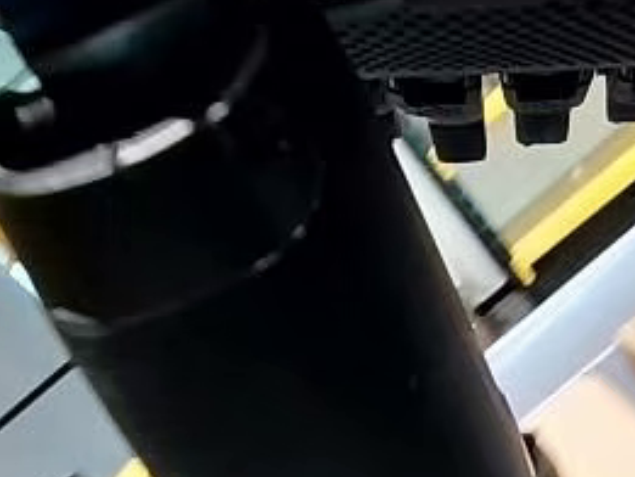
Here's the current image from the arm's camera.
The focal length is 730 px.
From the viewpoint of this photo, the spot at (156, 315) is 0.057 m away.
In this image, the depth of the spot at (534, 45) is roughly 0.067 m.
The distance between the camera and the spot at (351, 42) comes out to 0.071 m.
The depth of the spot at (400, 227) is 0.061 m.
The camera is separated from the spot at (490, 410) by 0.067 m.
The spot at (10, 96) is at a depth of 0.060 m.
The Euclidean distance from the spot at (351, 42) to the spot at (10, 96) measures 0.028 m.
